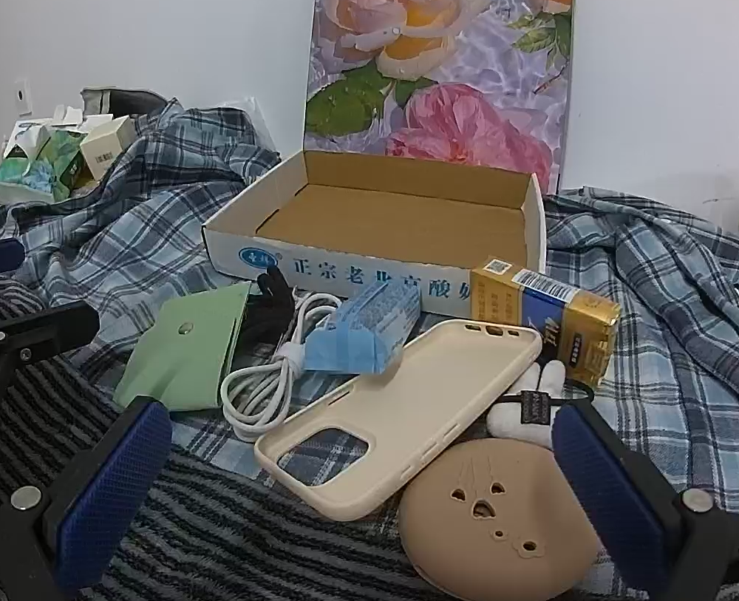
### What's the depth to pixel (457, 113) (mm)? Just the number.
438

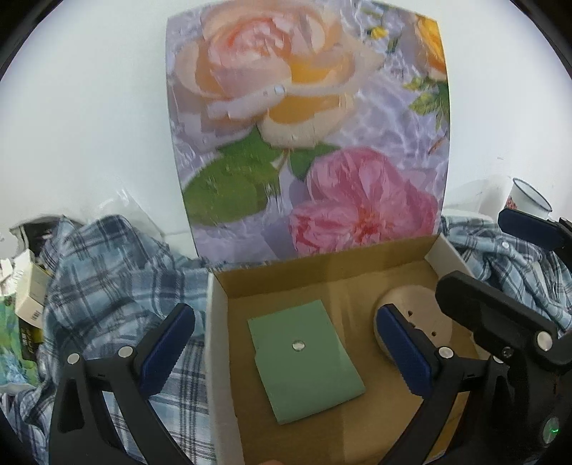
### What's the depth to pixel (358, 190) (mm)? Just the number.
209

